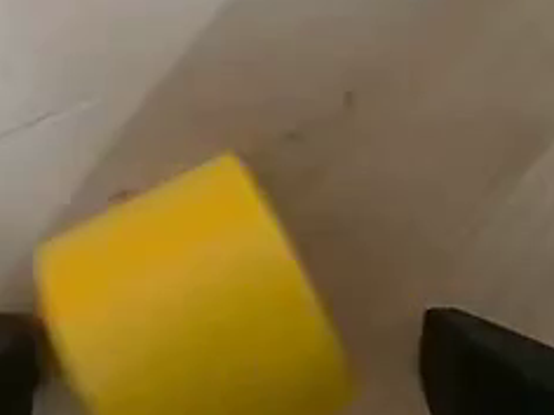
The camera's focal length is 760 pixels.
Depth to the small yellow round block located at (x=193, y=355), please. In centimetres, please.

8.2 centimetres

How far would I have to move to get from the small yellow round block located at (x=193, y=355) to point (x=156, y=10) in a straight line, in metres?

0.045 metres

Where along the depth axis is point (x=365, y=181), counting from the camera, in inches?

4.2 inches

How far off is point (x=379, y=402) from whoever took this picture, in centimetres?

11.0 centimetres

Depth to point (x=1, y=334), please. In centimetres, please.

9.0 centimetres

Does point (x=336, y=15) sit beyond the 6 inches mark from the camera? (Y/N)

N

